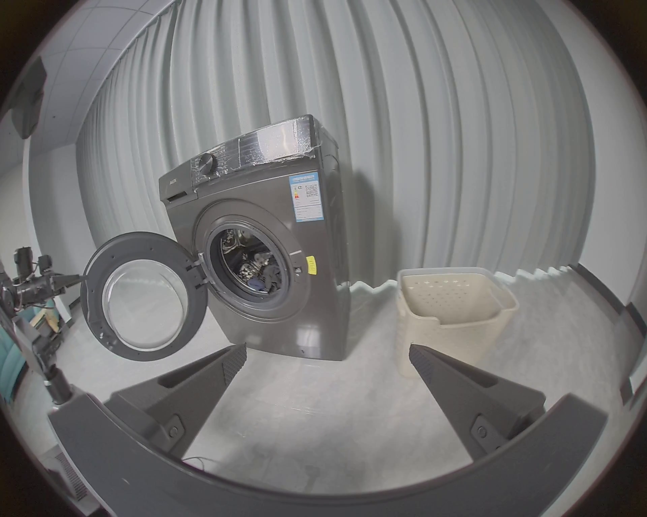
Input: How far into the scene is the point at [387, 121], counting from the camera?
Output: 71.2 centimetres
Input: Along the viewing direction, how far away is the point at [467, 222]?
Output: 82.4 centimetres
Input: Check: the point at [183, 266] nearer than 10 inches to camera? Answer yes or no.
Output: No
